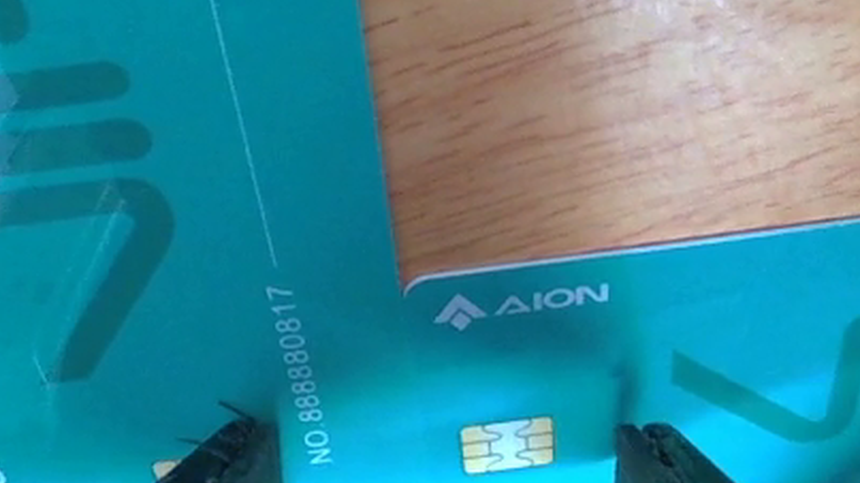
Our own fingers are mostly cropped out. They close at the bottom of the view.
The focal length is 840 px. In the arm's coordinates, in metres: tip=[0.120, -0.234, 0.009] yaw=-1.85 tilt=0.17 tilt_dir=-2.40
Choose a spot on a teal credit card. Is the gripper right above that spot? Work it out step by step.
Teal credit card: at (77, 176)
Where the gripper would land: (445, 445)
Offset right in the picture ≈ -0.033 m
Offset up in the picture ≈ 0.039 m
Picture right, in the arm's axes = (cos(yaw), sin(yaw)) = (cos(-1.85), sin(-1.85)) = (-0.276, -0.961)
Picture up, in the arm's axes = (-sin(yaw), cos(yaw)) = (0.961, -0.276)
Move = offset right × picture right + offset up × picture up = -0.033 × (-0.276, -0.961) + 0.039 × (0.961, -0.276) = (0.047, 0.021) m
Goal = tip + move = (0.120, -0.234) + (0.047, 0.021) = (0.167, -0.213) m
Length of the move = √(0.047² + 0.021²) = 0.051 m
Lined up (within 0.02 m)? 0.051 ≥ 0.02, so no
